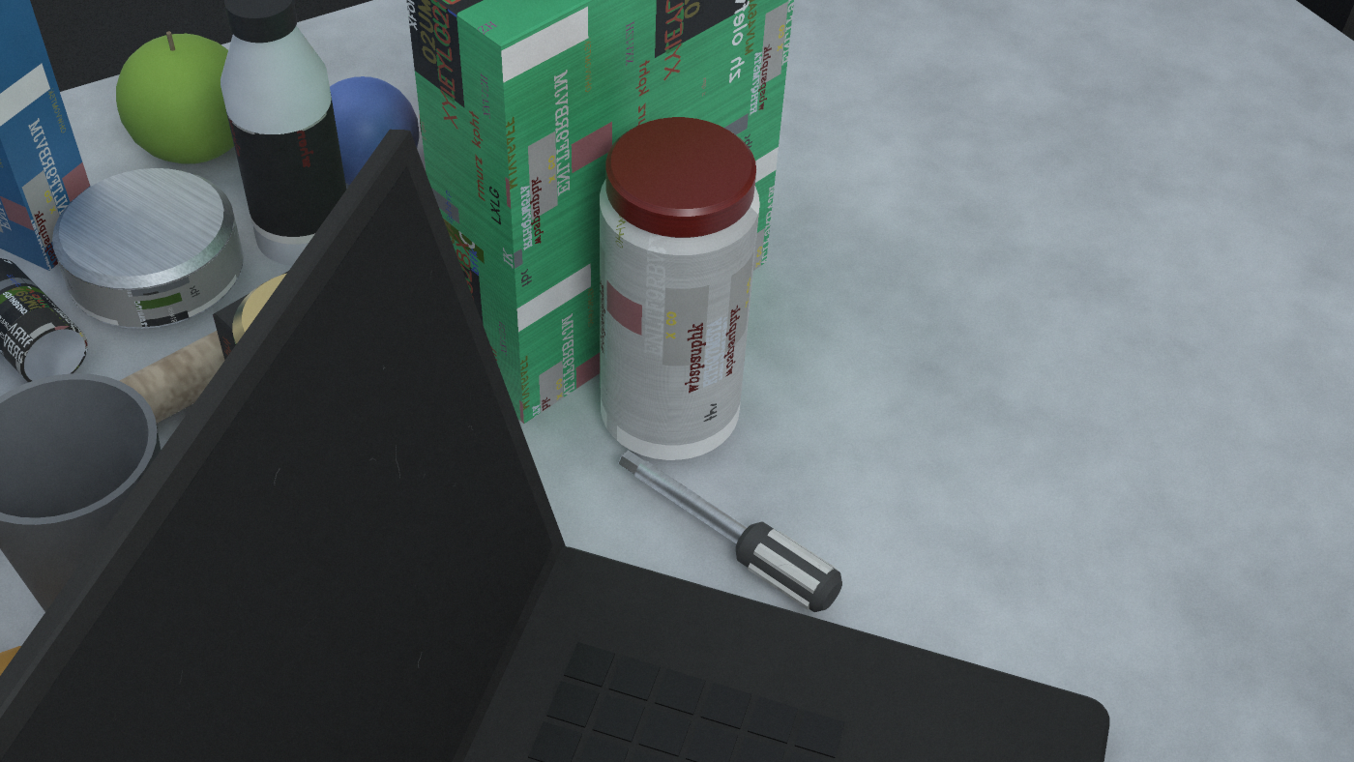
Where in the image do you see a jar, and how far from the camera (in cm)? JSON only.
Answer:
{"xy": [675, 285], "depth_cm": 61.8}

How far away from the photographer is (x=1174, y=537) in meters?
0.689

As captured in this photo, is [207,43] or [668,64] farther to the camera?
[207,43]

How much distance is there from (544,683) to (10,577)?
0.234 meters

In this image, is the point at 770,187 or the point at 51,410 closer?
the point at 51,410

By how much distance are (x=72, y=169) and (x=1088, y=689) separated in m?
0.532

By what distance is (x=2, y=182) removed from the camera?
737 millimetres

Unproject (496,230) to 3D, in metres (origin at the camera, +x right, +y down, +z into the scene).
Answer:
(-0.074, -0.062, 0.639)

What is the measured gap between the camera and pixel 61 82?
186.2 centimetres

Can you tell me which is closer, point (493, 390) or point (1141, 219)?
point (493, 390)

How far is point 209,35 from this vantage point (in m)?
1.934

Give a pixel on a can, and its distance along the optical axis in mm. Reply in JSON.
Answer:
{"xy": [148, 248], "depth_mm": 738}

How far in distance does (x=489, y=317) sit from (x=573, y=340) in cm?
4.3

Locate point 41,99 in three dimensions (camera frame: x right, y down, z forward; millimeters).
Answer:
(-296, -131, 725)

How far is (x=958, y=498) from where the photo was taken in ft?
2.294

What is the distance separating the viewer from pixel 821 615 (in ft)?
2.149

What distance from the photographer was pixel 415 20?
598 mm

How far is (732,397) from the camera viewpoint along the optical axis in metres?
0.691

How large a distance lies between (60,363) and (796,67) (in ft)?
1.434
